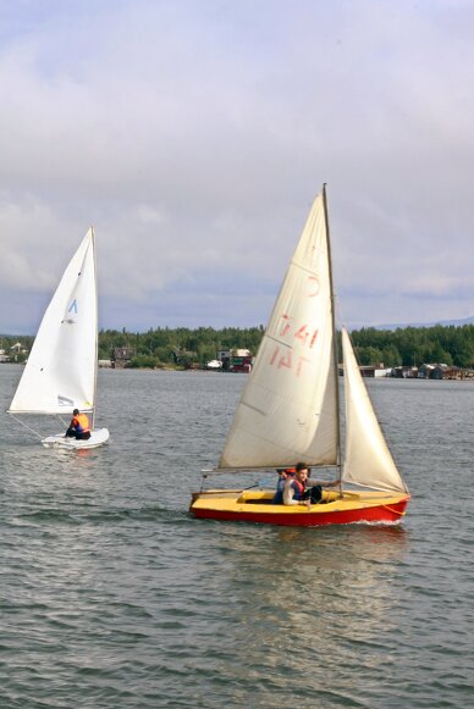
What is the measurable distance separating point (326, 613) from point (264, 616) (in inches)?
66.2

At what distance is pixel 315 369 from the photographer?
37.1 metres

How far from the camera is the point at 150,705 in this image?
19.0m

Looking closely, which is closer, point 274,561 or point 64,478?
point 274,561

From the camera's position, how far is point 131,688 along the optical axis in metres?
19.9

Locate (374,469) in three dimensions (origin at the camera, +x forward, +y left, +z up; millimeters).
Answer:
(37193, -5165, -4314)

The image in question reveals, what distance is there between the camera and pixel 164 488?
1867 inches

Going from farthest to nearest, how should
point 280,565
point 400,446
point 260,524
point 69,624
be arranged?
point 400,446, point 260,524, point 280,565, point 69,624

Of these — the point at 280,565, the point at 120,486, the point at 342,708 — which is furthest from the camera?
the point at 120,486

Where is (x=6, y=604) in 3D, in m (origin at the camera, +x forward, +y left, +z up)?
(25.44, 5.86, -6.37)

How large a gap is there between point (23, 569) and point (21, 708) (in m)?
10.8

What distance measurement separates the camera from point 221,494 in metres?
38.4

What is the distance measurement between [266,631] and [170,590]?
418 cm

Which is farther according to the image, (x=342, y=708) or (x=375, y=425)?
(x=375, y=425)

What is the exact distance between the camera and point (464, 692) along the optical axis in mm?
20251

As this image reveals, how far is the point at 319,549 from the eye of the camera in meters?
33.3

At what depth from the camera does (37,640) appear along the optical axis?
893 inches

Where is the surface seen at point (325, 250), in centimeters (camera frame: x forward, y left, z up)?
(3631, -327, 383)

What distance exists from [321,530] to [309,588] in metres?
8.20

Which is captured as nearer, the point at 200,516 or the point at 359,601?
the point at 359,601

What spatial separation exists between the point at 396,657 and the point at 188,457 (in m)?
41.6

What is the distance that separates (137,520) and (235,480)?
50.5 ft

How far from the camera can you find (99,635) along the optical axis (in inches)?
912
